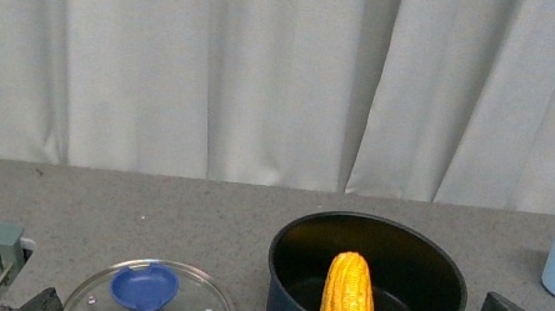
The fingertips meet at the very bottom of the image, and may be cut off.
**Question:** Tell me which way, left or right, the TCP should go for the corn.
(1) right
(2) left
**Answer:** (1) right

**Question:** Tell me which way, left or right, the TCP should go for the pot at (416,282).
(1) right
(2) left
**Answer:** (1) right

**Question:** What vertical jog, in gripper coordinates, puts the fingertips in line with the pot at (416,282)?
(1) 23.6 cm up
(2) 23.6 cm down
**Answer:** (2) 23.6 cm down

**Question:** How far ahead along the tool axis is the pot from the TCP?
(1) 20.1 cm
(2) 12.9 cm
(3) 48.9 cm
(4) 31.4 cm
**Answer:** (4) 31.4 cm

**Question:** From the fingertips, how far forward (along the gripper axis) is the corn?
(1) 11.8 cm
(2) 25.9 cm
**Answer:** (2) 25.9 cm

